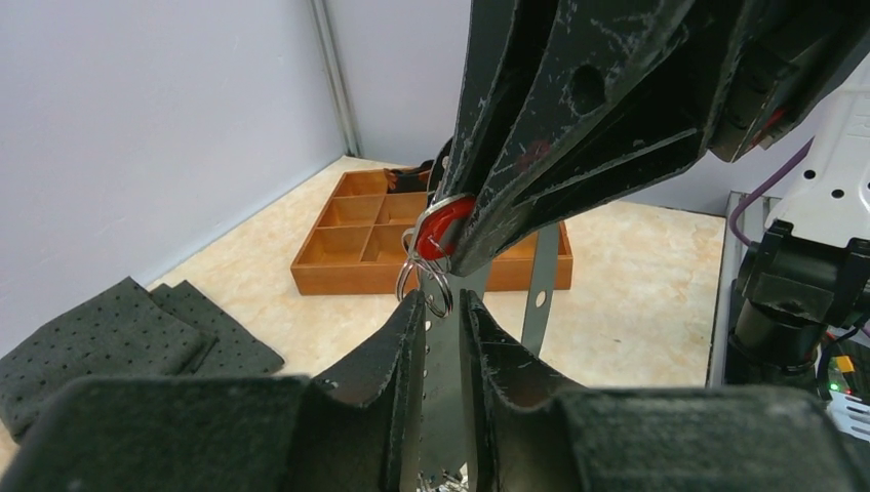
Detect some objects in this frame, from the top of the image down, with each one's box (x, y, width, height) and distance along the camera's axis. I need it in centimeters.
orange compartment tray: [290, 170, 282, 125], 63.5 cm
dark gray cloth: [0, 278, 215, 162], 49.1 cm
dark gray cloth: [152, 281, 132, 96], 49.3 cm

